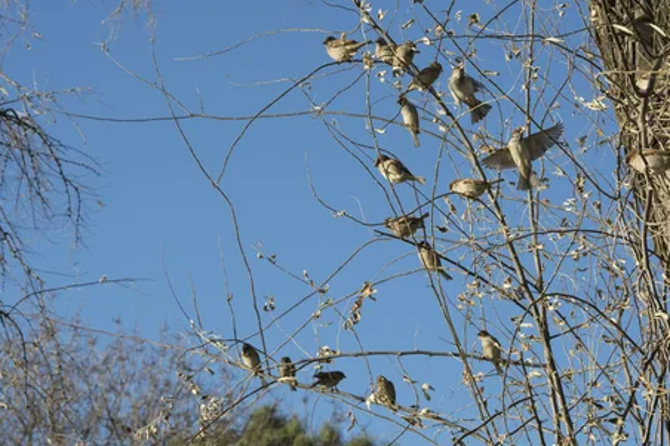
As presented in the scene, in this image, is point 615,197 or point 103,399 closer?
point 615,197

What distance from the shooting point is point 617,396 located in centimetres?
518

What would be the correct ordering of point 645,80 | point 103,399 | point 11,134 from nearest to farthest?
point 645,80 < point 11,134 < point 103,399

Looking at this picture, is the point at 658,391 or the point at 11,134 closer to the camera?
the point at 658,391

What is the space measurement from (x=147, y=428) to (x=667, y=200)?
4.45ft

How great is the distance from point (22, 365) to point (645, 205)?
12.8ft

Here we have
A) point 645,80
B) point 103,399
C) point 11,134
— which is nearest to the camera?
point 645,80

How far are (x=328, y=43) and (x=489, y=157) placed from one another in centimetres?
47

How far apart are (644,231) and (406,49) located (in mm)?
653

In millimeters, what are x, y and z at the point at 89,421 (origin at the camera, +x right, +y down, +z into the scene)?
(-2268, 1837, 21599)

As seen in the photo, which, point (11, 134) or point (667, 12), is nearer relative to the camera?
point (667, 12)

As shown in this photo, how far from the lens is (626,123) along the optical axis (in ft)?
17.2

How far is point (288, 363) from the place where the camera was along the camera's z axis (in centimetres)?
527

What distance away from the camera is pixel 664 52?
4.66 metres

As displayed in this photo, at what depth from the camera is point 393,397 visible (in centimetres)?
522

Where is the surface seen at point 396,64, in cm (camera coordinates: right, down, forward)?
(14, -35, 514)

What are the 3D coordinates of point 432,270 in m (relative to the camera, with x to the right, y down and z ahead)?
(0.22, 0.11, 5.23)

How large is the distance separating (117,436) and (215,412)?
16.2 meters

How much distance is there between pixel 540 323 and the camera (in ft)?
17.1

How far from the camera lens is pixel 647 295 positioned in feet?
17.3

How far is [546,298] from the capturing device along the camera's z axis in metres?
5.21

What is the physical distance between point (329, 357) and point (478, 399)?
1.16 ft

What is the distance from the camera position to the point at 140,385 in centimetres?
2248
